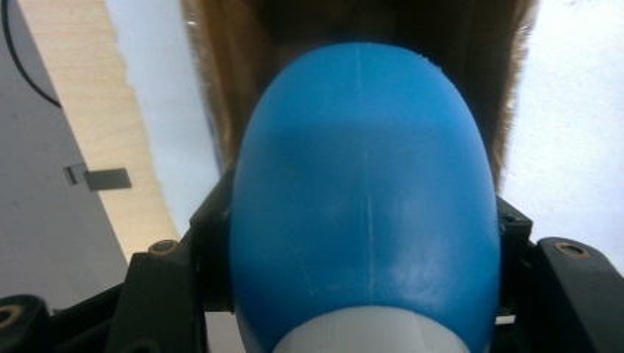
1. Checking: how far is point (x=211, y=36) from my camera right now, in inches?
Around 4.0 in.
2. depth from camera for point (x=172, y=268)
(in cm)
I'd say 6.5 cm.
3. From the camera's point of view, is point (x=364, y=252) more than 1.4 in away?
Yes
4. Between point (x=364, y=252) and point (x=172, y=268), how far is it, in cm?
Around 3.9 cm, point to point.
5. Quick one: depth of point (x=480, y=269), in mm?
Point (x=480, y=269) sits about 65 mm away.
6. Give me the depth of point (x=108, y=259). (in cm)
It's 114.0 cm away.
